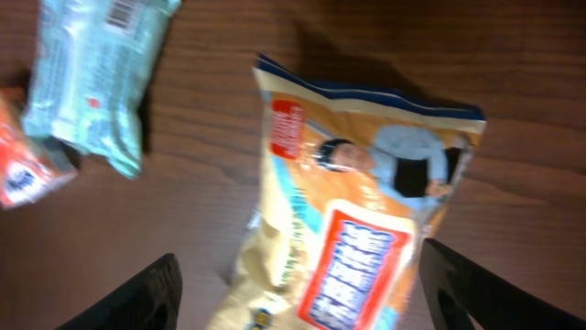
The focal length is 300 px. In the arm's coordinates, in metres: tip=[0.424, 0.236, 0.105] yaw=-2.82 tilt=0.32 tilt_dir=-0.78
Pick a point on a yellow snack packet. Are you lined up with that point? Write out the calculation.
Yellow snack packet: at (367, 149)
Where the gripper would land: (308, 214)
Error right in the picture ≈ 0.028 m
Error up in the picture ≈ 0.035 m
Picture right, in the arm's axes = (cos(yaw), sin(yaw)) = (cos(-2.82), sin(-2.82)) = (-0.949, -0.316)
Picture up, in the arm's axes = (-sin(yaw), cos(yaw)) = (0.316, -0.949)
Move = error right × picture right + error up × picture up = 0.028 × (-0.949, -0.316) + 0.035 × (0.316, -0.949) = (-0.016, -0.042) m
Goal = tip + move = (0.424, 0.236) + (-0.016, -0.042) = (0.408, 0.194) m
Length of the move = √((-0.016)² + (-0.042)²) = 0.045 m
Lined up (within 0.02 m)? 0.045 ≥ 0.02, so no
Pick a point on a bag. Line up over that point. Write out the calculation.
Bag: at (101, 35)
Where the gripper would land: (308, 214)
Error right in the picture ≈ -0.124 m
Error up in the picture ≈ 0.097 m
Picture right, in the arm's axes = (cos(yaw), sin(yaw)) = (cos(-2.82), sin(-2.82)) = (-0.949, -0.316)
Picture up, in the arm's axes = (-sin(yaw), cos(yaw)) = (0.316, -0.949)
Move = error right × picture right + error up × picture up = -0.124 × (-0.949, -0.316) + 0.097 × (0.316, -0.949) = (0.148, -0.053) m
Goal = tip + move = (0.424, 0.236) + (0.148, -0.053) = (0.572, 0.183) m
Length of the move = √(0.148² + (-0.053)²) = 0.157 m
Already lined up (within 0.02 m)? 0.157 ≥ 0.02, so no
